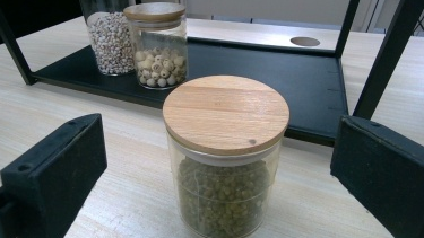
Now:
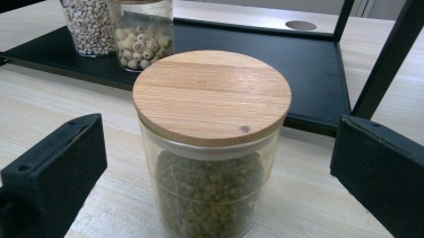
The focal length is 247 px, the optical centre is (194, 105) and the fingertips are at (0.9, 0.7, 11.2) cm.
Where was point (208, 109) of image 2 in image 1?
[223, 126]
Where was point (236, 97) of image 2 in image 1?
[245, 116]
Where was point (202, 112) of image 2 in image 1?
[217, 126]
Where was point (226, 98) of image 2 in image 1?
[237, 117]
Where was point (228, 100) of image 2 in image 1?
[239, 119]
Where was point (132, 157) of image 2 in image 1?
[155, 165]
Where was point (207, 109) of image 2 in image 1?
[221, 124]
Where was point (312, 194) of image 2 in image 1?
[313, 198]
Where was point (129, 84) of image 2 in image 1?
[149, 100]
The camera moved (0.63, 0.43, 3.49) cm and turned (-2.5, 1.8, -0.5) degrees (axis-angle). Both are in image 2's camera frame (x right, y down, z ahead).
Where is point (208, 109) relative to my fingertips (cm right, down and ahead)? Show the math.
Match in image 1: (223, 126)
Lens distortion: small
Corrected for the turn = (223, 126) rotated by (2.5, -1.8, 0.5) degrees = (215, 115)
Shift in x = 215 − 208 = 7 px, too small to triangulate
Depth ≈ 12.0 cm
Right of the camera = (x − centre x) × depth ÷ focal length = (208 − 194) × 12.0 ÷ 247 = 0.7 cm
Down from the camera = (y − centre y) × depth ÷ focal length = (109 − 105) × 12.0 ÷ 247 = 0.2 cm
Offset = (right, down, depth) − fingertips = (0.7, 0.2, 12.0) − (0.9, 0.7, 11.2) = (-0.2, -0.5, 0.8) cm
Is that point where the fingertips would close? maybe
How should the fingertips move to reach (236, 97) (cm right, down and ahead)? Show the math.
Match in image 1: (245, 116)
Lens distortion: small
Corrected for the turn = (245, 116) rotated by (2.5, -1.8, 0.5) degrees = (237, 106)
Shift in y = 106 − 97 = 9 px, too small to triangulate
Depth ≈ 12.8 cm
Right of the camera = (x − centre x) × depth ÷ focal length = (236 − 194) × 12.8 ÷ 247 = 2.2 cm
Down from the camera = (y − centre y) × depth ÷ focal length = (97 − 105) × 12.8 ÷ 247 = -0.4 cm
Offset = (right, down, depth) − fingertips = (2.2, -0.4, 12.8) − (0.9, 0.7, 11.2) = (1.3, -1.1, 1.6) cm
Is that point where the fingertips would close? no
